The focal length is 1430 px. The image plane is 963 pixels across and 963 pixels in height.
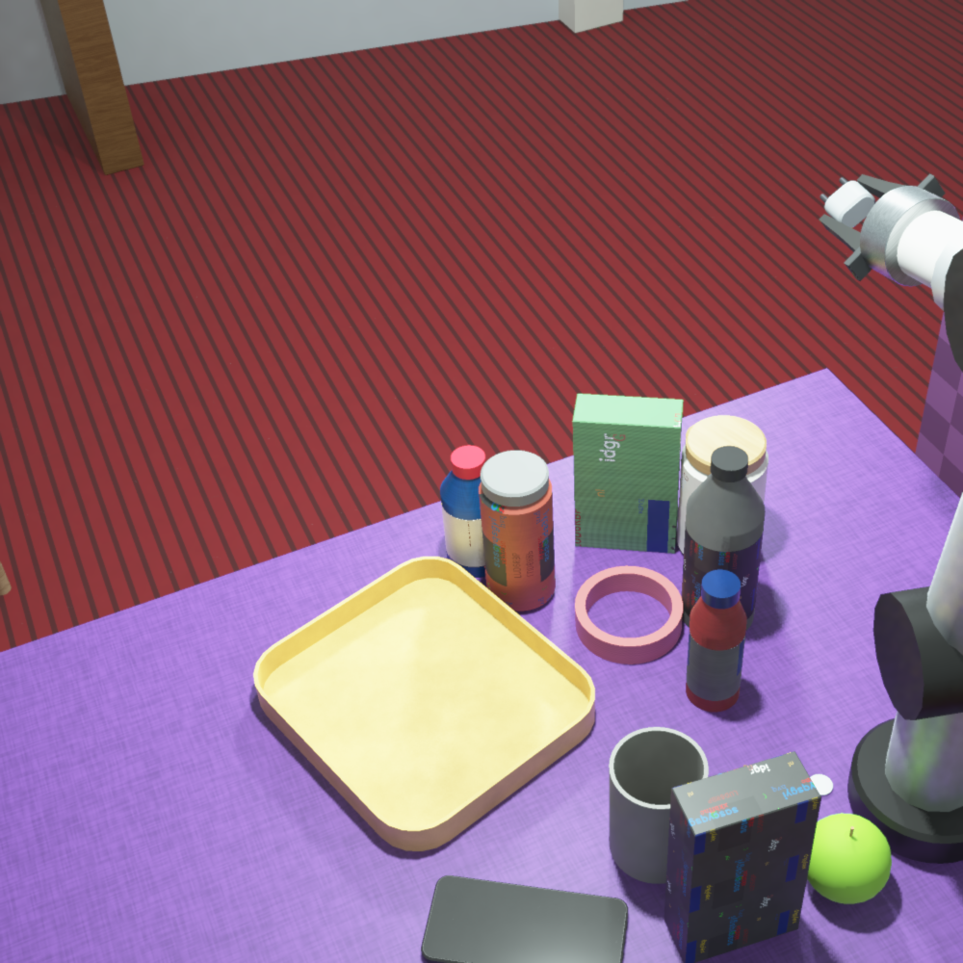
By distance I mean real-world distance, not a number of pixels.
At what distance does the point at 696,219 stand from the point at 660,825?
2327 millimetres

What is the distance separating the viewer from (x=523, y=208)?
10.636ft

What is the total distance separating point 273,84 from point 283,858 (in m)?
2.983

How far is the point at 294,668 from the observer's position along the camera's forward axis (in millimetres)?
1246

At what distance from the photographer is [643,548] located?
1325mm

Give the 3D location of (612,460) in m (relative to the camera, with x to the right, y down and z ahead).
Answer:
(0.116, -0.018, 1.256)

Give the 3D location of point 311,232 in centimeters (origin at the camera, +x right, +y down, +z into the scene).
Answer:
(-38.4, -56.2, 322.0)

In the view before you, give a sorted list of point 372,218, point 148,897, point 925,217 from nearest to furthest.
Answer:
1. point 925,217
2. point 148,897
3. point 372,218

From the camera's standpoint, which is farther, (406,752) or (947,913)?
(406,752)

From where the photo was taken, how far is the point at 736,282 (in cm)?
298.6

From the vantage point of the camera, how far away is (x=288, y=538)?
2.509m

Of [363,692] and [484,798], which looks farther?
[363,692]

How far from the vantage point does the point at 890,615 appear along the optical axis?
3.239 feet

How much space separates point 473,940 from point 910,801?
0.342 metres

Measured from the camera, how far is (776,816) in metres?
0.926

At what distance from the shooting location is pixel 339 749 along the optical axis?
1180 millimetres

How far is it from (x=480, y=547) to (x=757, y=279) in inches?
73.21
